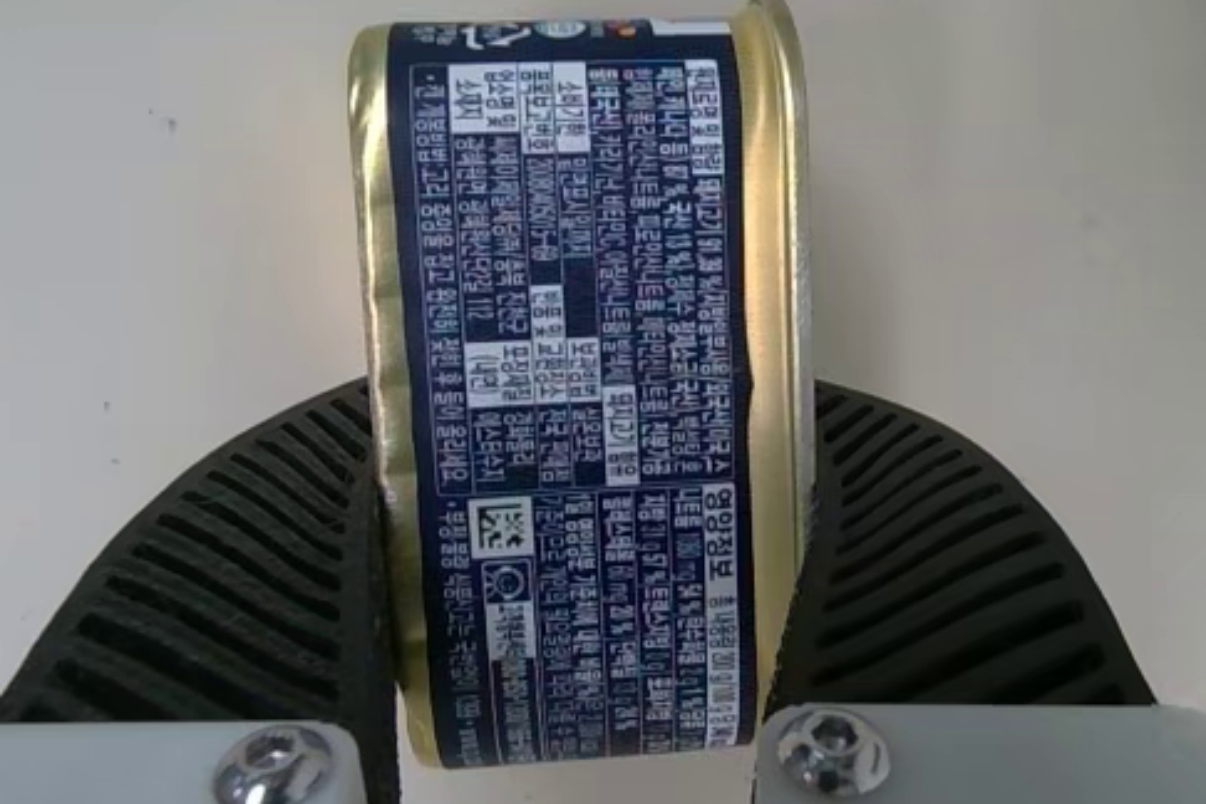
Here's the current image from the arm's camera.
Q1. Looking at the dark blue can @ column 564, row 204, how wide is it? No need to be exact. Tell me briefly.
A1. Roughly 4 cm.

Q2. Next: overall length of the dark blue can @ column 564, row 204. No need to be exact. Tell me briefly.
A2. close to 8 cm

